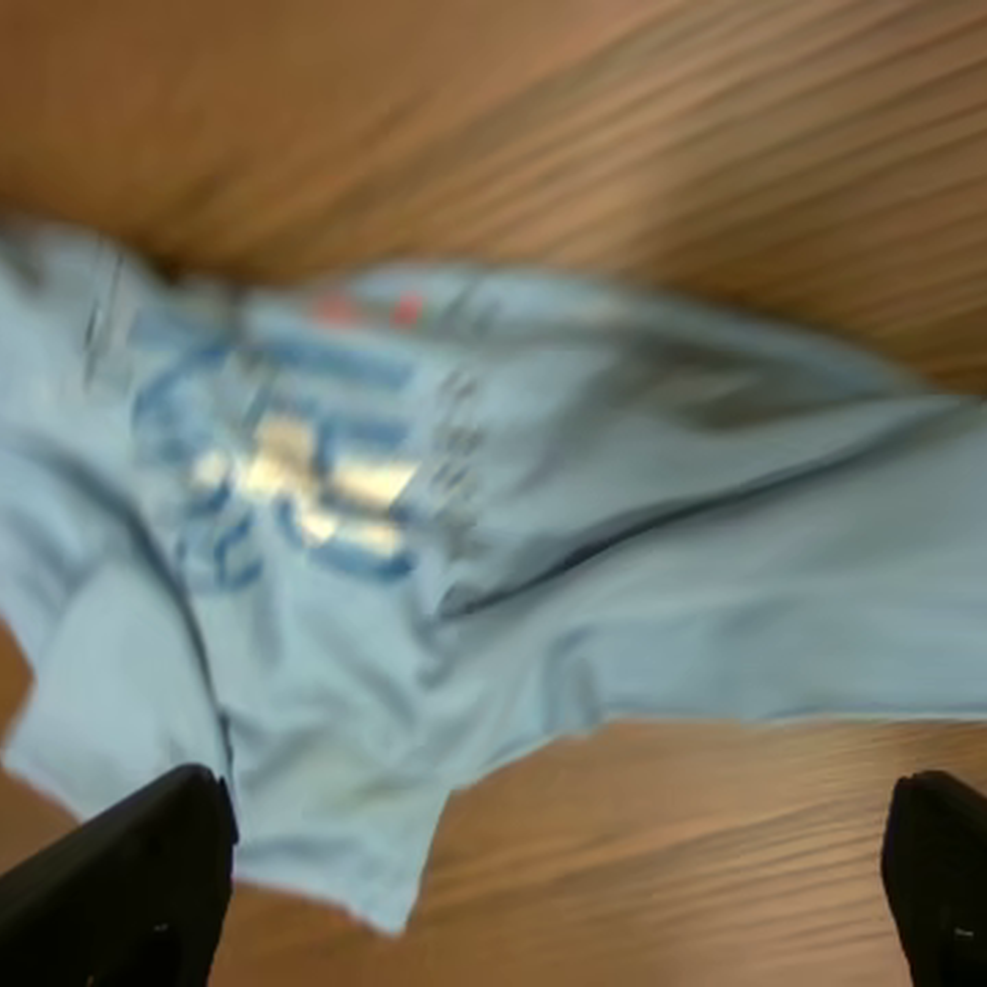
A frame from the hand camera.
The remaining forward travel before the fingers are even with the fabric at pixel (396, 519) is 208 mm.
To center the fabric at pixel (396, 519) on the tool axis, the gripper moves 58 mm left and 68 mm down.
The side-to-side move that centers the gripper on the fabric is 58 mm left.
